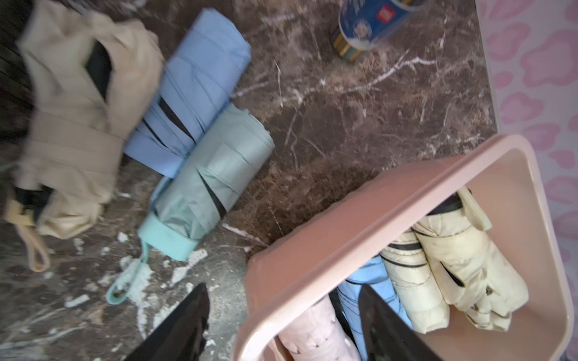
| offset to the cream umbrella at pixel x=78, y=109, gripper frame | 15 cm left, 6 cm up, 10 cm forward |
| the blue umbrella at pixel x=197, y=81 left/right of gripper | left |
| range to the mint umbrella at pixel x=213, y=177 from gripper tips | 14 cm |
| vertical aim offset for the blue umbrella at pixel x=197, y=81, gripper frame | 8 cm up |
| fingers to the blue umbrella at pixel x=197, y=81 forward along the approach axis | 15 cm |
